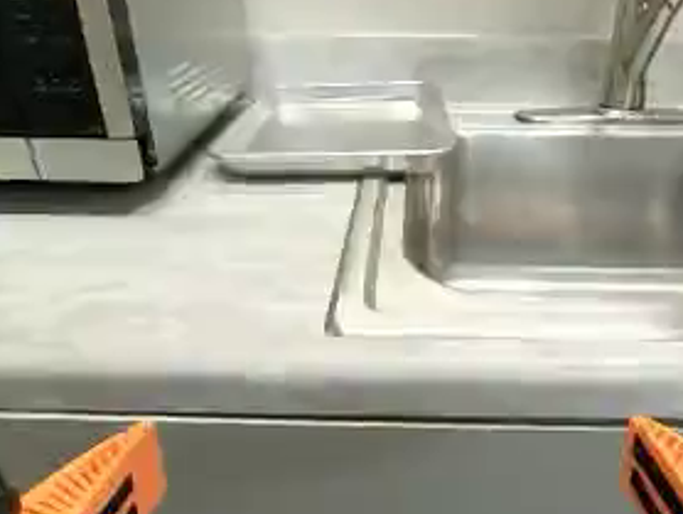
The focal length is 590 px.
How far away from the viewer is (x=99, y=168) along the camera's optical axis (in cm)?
48.8

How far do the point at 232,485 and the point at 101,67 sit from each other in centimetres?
31.4

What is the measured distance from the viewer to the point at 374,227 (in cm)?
46.9

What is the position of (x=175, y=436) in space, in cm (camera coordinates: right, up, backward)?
(-9.5, -10.5, -34.1)

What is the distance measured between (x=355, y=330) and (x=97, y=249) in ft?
0.739

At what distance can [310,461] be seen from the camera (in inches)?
13.41

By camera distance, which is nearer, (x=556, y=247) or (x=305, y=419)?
(x=305, y=419)

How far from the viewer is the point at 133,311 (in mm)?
375

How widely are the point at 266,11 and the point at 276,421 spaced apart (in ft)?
2.123

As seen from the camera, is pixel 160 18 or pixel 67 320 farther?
pixel 160 18

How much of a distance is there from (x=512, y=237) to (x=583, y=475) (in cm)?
45.8

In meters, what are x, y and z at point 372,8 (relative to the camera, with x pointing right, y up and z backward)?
(0.043, 0.330, -0.809)

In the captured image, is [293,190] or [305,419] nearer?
[305,419]

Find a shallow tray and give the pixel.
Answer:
(342, 129)

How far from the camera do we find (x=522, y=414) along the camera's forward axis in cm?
31.6

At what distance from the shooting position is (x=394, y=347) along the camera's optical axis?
327 millimetres

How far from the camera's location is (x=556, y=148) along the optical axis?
0.716 meters

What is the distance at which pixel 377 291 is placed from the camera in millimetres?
380
